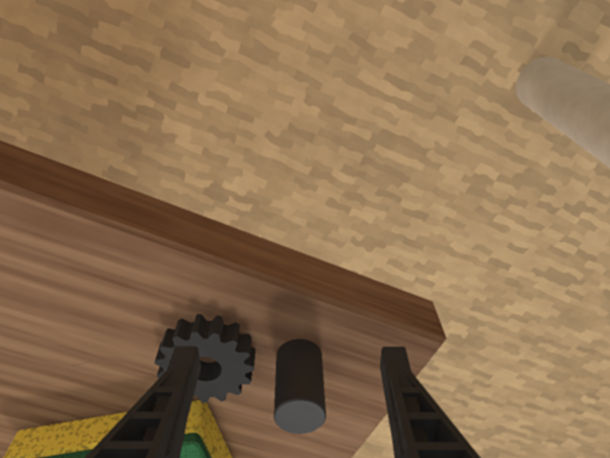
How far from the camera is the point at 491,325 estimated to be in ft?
3.895

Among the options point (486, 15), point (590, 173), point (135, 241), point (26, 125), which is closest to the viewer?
point (135, 241)

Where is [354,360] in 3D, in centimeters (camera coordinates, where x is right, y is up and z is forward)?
(2.2, -5.9, 22.3)

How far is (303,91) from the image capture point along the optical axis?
2.930 feet

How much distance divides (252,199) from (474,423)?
2.942 ft

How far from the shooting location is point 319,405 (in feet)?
0.623

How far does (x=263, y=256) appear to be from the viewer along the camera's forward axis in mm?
211

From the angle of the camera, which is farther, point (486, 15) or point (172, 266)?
point (486, 15)

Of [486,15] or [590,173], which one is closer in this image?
[486,15]

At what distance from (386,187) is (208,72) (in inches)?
15.86

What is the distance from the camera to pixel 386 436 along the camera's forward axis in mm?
1387

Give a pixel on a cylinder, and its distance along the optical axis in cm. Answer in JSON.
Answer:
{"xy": [299, 387], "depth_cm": 19.2}

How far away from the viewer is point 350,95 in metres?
0.899

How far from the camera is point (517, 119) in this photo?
92.7 cm

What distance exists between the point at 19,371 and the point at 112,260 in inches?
3.11

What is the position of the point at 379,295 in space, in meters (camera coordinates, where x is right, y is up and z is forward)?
(0.034, -0.030, 0.226)

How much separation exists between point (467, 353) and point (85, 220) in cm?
119.3

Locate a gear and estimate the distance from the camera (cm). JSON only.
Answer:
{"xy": [216, 347], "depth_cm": 20.3}

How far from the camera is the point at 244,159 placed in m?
0.958
